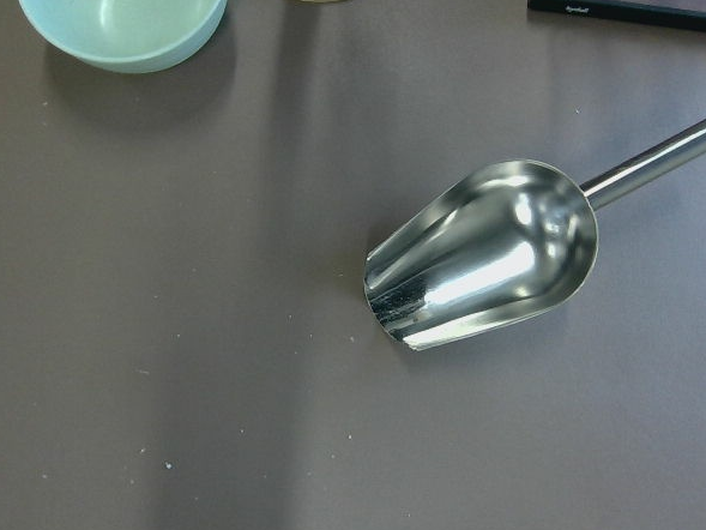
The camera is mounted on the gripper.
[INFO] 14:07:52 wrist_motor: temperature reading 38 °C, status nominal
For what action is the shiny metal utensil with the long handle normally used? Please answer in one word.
Scooping
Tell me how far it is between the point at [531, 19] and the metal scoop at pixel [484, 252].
Going straight from the point at [531, 19] to the metal scoop at pixel [484, 252] covers 18.3 centimeters.
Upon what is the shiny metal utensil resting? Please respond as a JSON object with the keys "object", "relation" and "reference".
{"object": "shiny metal utensil", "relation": "on", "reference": "grey-brown surface"}
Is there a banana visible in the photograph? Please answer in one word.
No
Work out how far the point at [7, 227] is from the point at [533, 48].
distance from the point at [7, 227] to the point at [533, 48] is roughly 38.7 centimeters
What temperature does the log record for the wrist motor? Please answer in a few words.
38 °C
